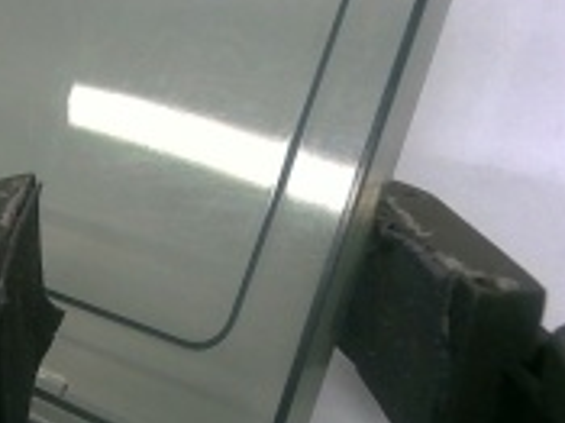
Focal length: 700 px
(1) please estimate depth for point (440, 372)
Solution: 3.0 inches
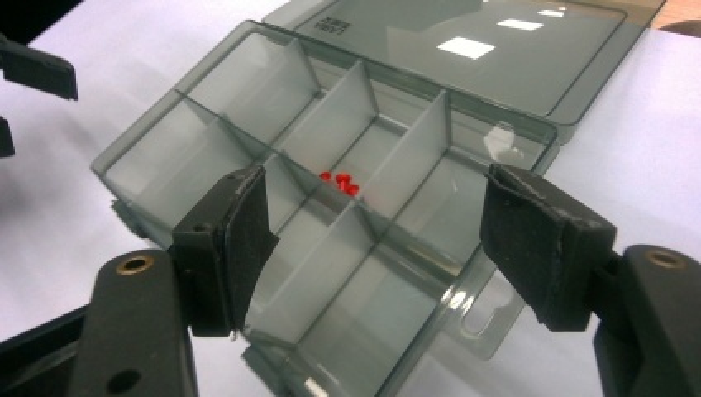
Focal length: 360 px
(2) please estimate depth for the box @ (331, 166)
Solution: 7.9 inches
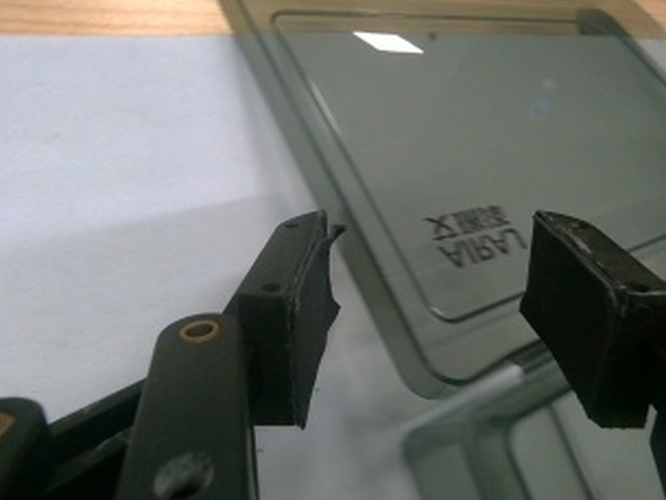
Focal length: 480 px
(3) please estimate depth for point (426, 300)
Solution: 4.5 inches
